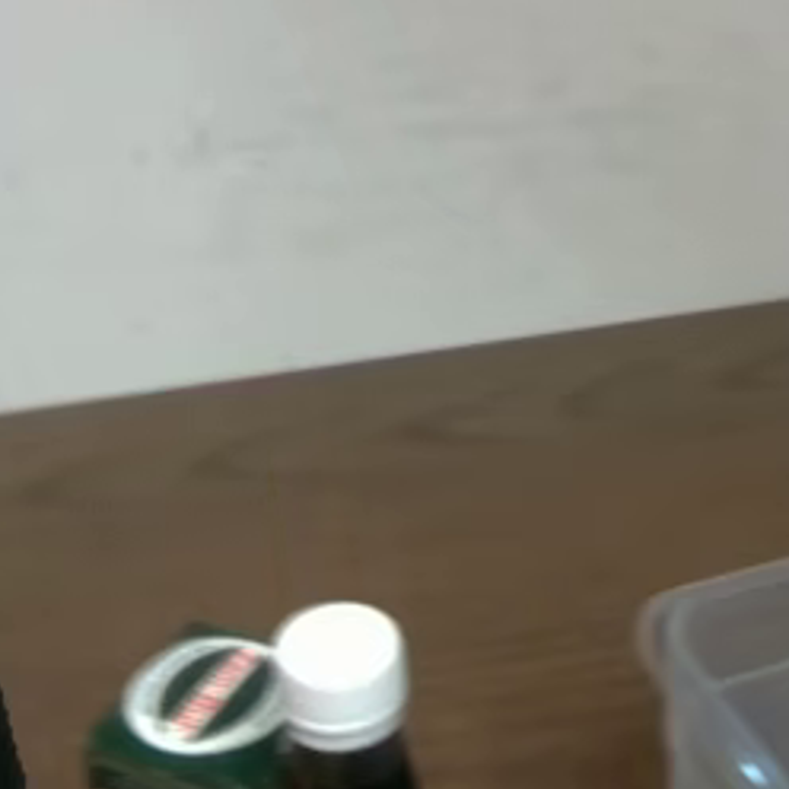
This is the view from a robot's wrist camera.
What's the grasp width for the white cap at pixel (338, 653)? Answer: I'd say 2.7 cm.
